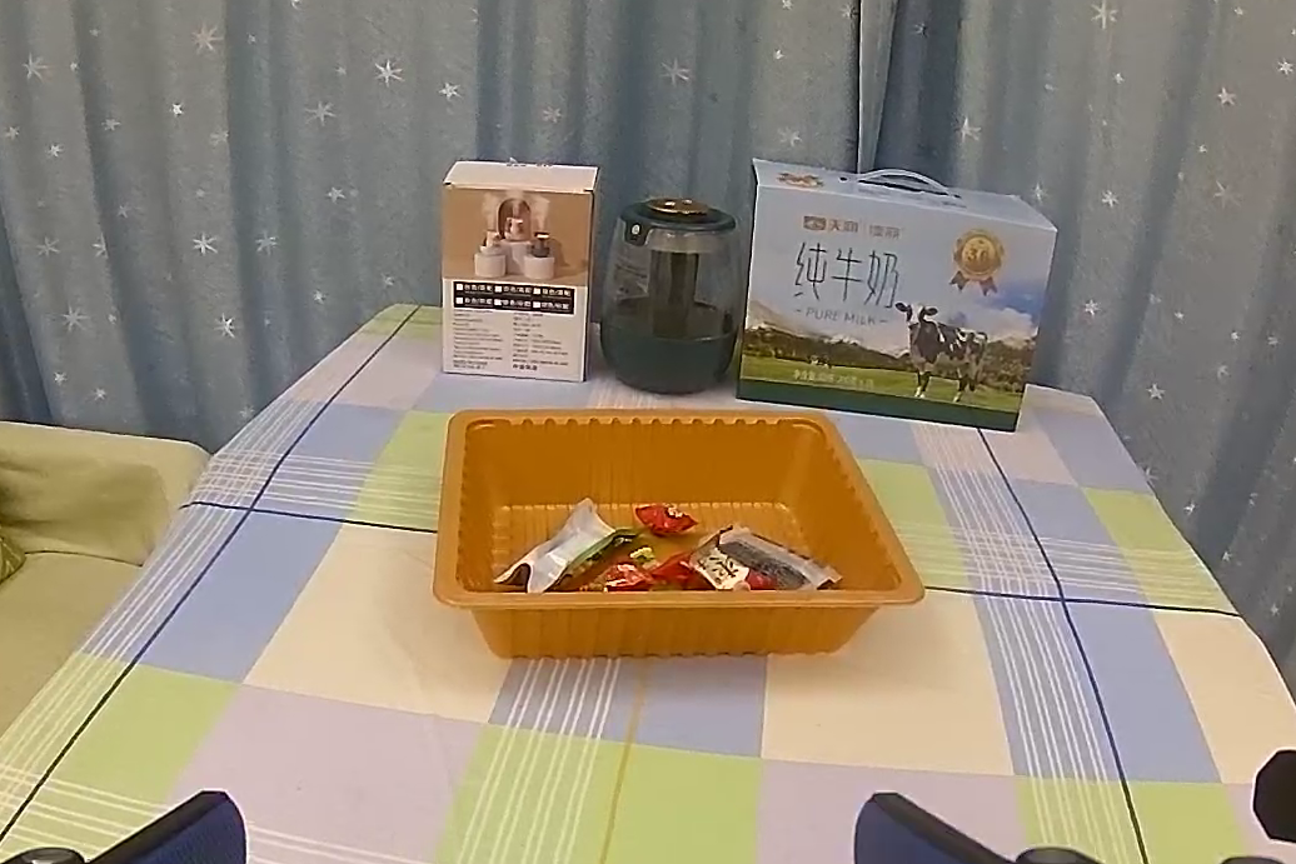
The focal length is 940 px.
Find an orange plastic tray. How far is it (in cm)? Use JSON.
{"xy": [787, 479], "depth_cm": 66.5}
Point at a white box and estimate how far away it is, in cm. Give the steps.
Position in the image: (516, 225)
Endpoints: (441, 267), (589, 274)
Span in the image = sqrt((589 - 441)**2 + (274 - 267)**2) = 148 px
Actual span ~ 13.4 cm
Depth = focal length * actual span / span in the image = 940 * 13.4 / 148 = 85.1 cm
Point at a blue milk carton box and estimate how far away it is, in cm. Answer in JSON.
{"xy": [898, 293], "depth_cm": 75.3}
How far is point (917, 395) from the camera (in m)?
0.802
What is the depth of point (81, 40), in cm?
95.6
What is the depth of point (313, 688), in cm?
51.9
